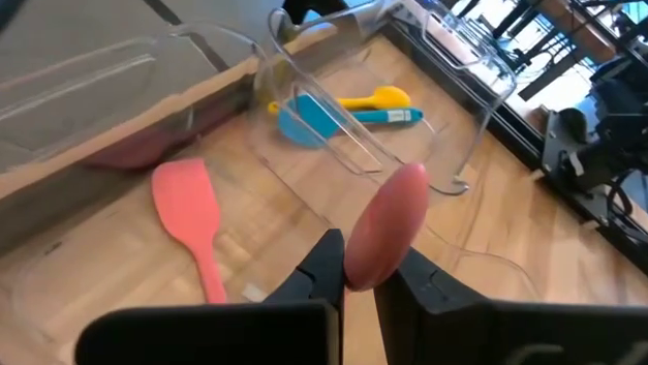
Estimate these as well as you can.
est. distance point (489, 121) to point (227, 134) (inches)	15.0
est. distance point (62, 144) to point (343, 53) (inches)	11.8
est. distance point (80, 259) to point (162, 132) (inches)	3.7
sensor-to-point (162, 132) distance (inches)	9.3
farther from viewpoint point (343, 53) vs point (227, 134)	point (343, 53)
